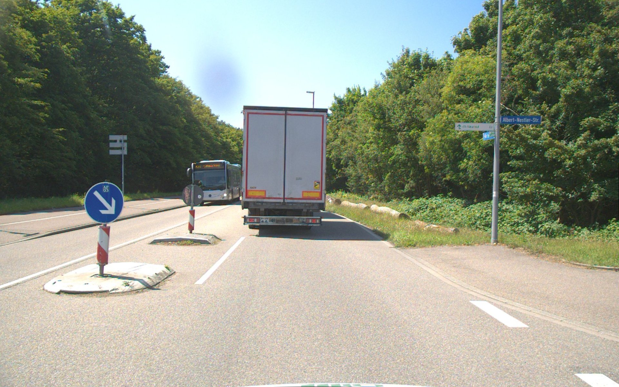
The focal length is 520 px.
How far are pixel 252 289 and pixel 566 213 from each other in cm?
1499

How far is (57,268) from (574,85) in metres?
14.5

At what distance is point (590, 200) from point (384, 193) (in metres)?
27.0

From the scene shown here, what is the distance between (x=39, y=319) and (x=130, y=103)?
58.4m

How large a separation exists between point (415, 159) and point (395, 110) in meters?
3.47

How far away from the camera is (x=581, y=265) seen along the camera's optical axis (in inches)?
383

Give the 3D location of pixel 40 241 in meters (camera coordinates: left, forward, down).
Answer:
(7.67, 14.55, 1.37)

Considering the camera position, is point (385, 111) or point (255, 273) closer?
point (255, 273)

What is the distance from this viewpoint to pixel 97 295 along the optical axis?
735cm

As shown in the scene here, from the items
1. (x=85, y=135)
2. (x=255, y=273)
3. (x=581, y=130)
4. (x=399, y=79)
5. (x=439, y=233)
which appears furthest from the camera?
(x=85, y=135)

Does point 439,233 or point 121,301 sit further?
point 439,233

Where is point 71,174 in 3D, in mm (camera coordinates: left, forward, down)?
(18567, 39782, -1155)

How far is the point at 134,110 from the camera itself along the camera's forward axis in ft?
173

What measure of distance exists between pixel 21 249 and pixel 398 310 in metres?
10.6

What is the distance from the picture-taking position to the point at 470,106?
24.1 meters

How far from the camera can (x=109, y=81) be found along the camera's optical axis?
49159mm

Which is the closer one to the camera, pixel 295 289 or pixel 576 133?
pixel 295 289

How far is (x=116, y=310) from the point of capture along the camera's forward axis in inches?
250

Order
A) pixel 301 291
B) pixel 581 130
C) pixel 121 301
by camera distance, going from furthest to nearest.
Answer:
pixel 581 130 > pixel 301 291 > pixel 121 301

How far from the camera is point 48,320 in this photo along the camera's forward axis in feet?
19.2

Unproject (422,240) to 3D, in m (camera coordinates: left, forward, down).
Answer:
(-2.89, 13.91, 1.27)

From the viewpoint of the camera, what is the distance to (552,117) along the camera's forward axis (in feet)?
58.0

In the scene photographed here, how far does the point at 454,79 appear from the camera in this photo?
24.7 m
